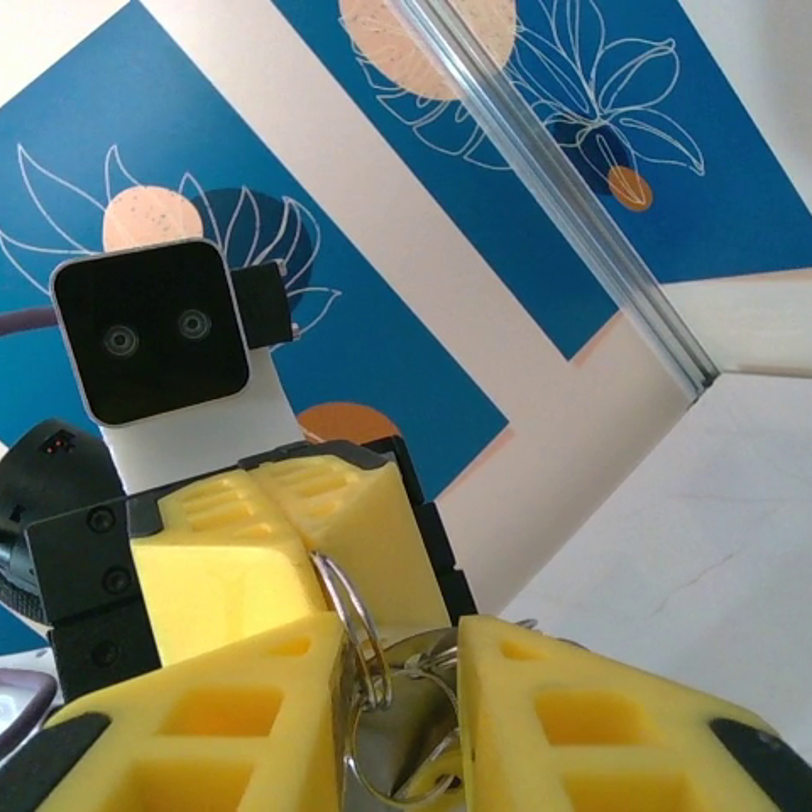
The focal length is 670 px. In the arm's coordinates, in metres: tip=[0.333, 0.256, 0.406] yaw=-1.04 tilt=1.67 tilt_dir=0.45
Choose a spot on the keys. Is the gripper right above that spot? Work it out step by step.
Keys: at (411, 724)
Where the gripper would land: (407, 643)
Error right in the image ≈ -0.010 m
Error up in the image ≈ 0.001 m
Image right, in the arm's axes = (cos(yaw), sin(yaw)) = (cos(-1.04), sin(-1.04)) = (0.506, -0.862)
Image up, in the arm's axes = (-sin(yaw), cos(yaw)) = (0.862, 0.506)
Move = error right × image right + error up × image up = -0.010 × (0.506, -0.862) + 0.001 × (0.862, 0.506) = (-0.004, 0.009) m
New position = tip + move = (0.333, 0.256) + (-0.004, 0.009) = (0.329, 0.265) m
Length of the move = √((-0.004)² + 0.009²) = 0.010 m
Lined up (within 0.02 m)? 0.010 < 0.02, so yes
